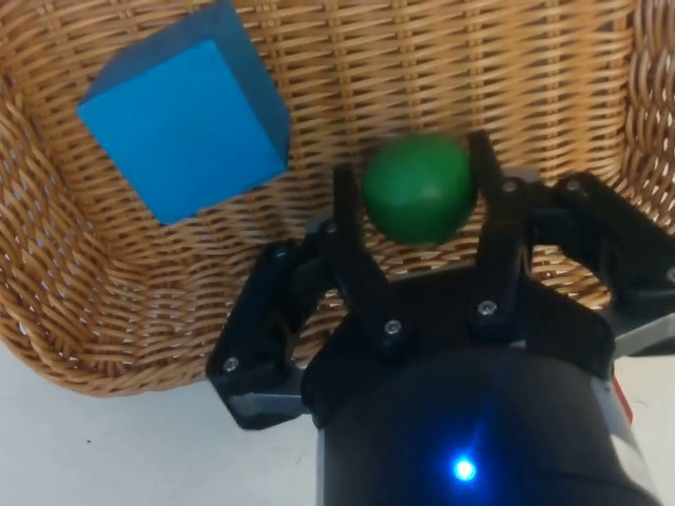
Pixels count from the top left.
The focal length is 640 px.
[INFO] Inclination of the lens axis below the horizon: 51 degrees
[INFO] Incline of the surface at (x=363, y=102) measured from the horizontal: 0 degrees
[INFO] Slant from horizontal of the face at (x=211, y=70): 11 degrees
